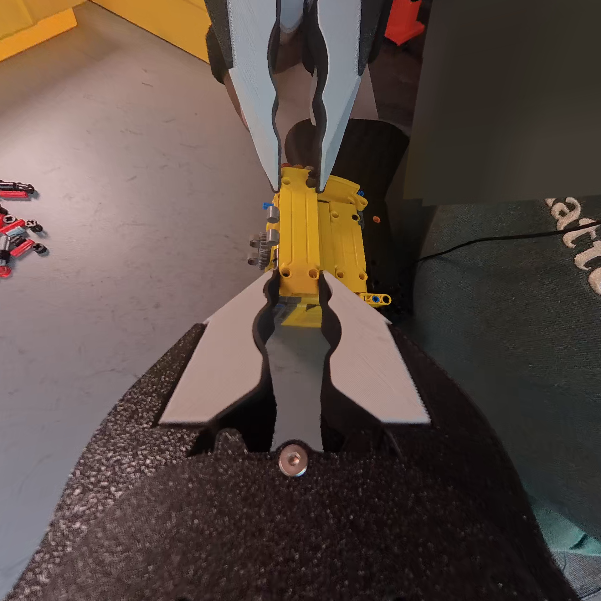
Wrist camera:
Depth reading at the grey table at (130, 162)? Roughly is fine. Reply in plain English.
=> The camera is 24 cm from the grey table at (130, 162).
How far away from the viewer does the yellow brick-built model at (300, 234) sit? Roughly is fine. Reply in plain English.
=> I'd say 15 cm.
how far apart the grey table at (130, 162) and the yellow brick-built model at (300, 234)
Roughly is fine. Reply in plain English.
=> My estimate is 21 cm.
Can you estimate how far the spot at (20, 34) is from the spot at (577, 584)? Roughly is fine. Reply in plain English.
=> About 197 cm apart.
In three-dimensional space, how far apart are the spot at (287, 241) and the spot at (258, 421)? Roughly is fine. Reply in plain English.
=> Roughly 14 cm in a straight line.
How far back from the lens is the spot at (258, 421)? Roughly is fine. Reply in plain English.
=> I'd say 19 cm.
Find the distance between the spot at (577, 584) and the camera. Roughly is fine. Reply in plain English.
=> Depth: 94 cm.
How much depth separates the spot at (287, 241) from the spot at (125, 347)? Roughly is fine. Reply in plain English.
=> Looks like 4 cm.
